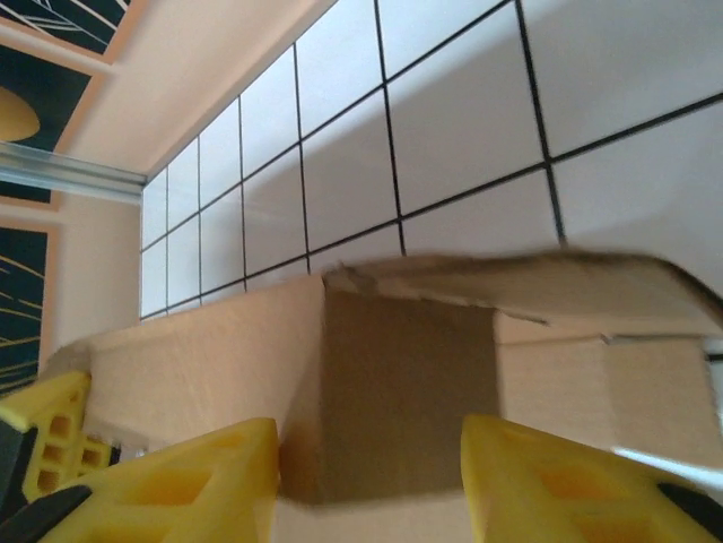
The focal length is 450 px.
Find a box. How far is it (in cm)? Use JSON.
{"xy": [367, 359], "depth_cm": 9.7}
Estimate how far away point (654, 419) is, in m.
0.181
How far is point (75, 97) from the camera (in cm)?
51.8
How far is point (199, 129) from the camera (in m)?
0.541
